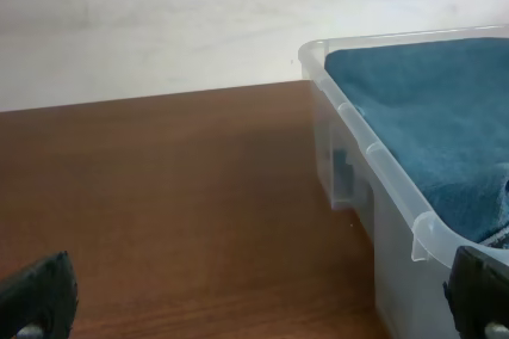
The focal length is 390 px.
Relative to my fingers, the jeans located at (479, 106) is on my right.
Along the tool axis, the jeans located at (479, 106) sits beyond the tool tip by one hundred ninety-two millimetres.
